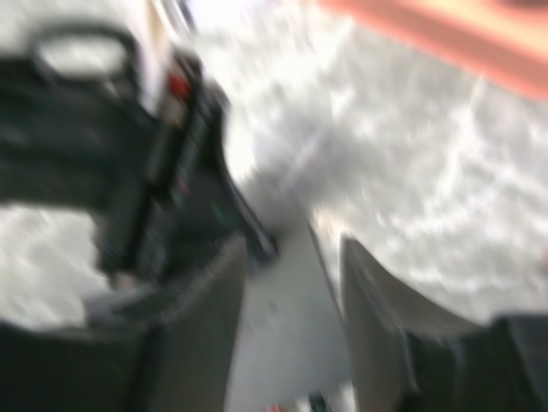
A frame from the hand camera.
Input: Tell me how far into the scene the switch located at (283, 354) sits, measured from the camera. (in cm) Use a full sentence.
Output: The switch located at (283, 354) lies at roughly 24.5 cm from the camera.
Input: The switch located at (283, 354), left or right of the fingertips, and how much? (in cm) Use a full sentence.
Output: The side offset from the fingertips to the switch located at (283, 354) works out to 0.9 cm to the left.
